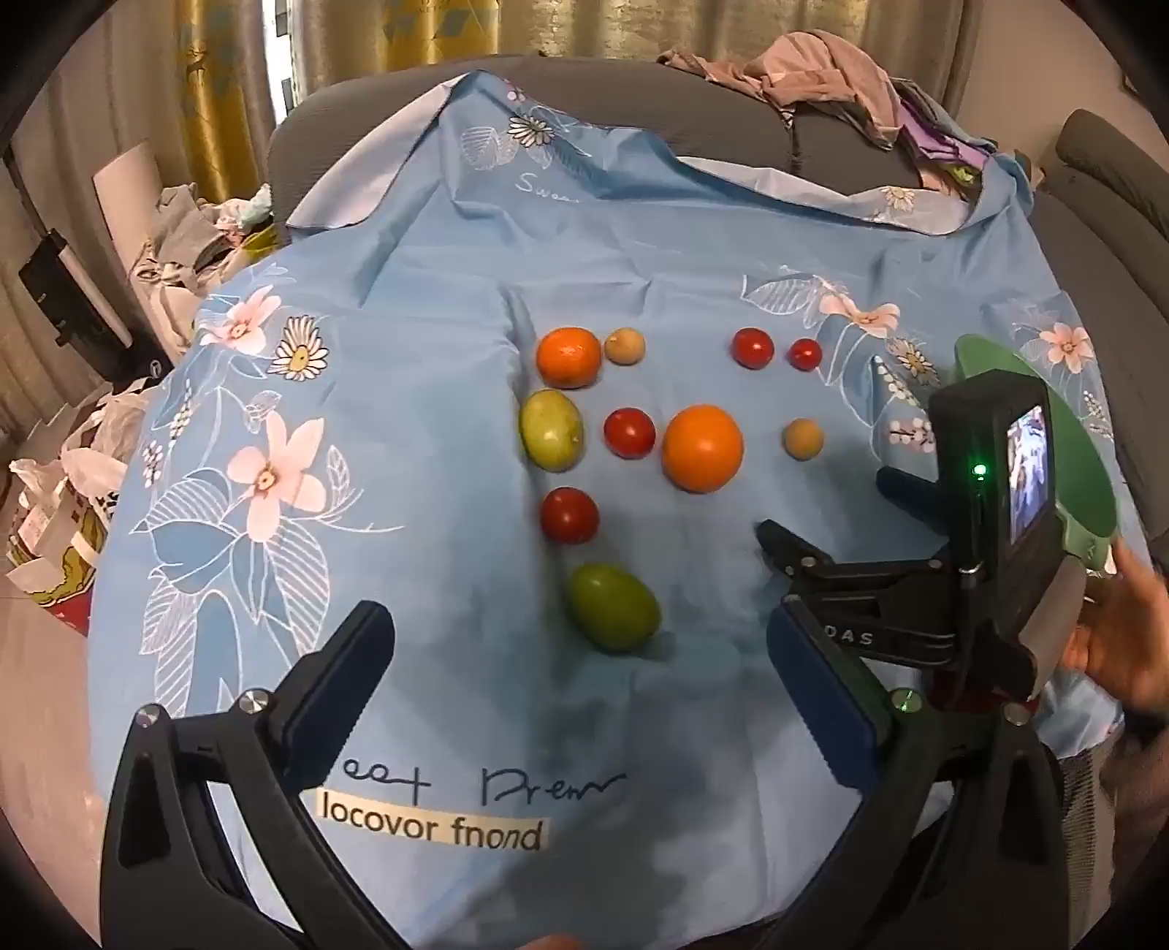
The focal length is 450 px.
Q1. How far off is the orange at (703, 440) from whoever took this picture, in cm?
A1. The orange at (703, 440) sits about 21.4 cm away.

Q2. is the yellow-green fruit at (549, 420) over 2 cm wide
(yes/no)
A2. yes

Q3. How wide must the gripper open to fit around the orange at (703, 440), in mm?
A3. 42 mm or so.

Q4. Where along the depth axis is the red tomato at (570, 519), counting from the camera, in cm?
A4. It's about 20.6 cm away.

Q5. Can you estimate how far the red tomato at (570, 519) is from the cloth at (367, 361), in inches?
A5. Roughly 7.4 in.

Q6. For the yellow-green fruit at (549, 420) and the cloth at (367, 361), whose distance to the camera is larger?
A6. The cloth is further.

